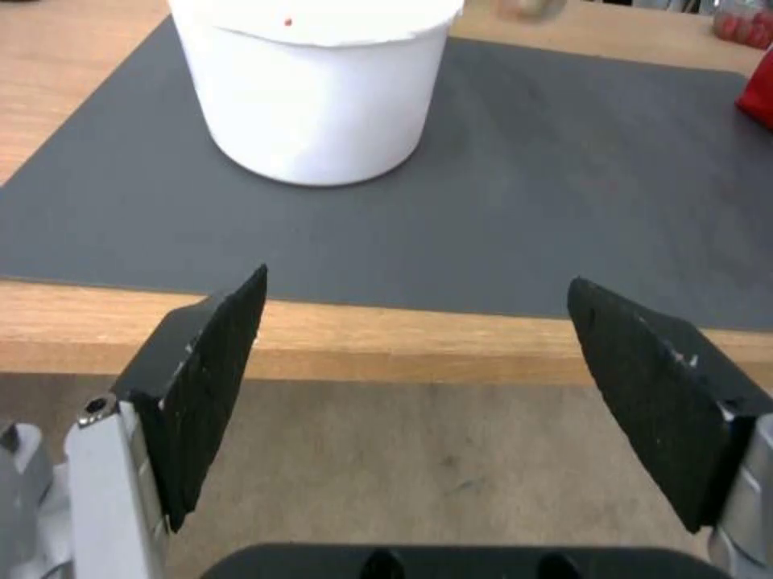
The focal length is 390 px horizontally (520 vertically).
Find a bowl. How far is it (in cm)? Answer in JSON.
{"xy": [315, 97], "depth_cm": 24.0}
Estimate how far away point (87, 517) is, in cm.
6.0
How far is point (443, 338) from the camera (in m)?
0.225
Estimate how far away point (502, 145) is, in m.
0.360
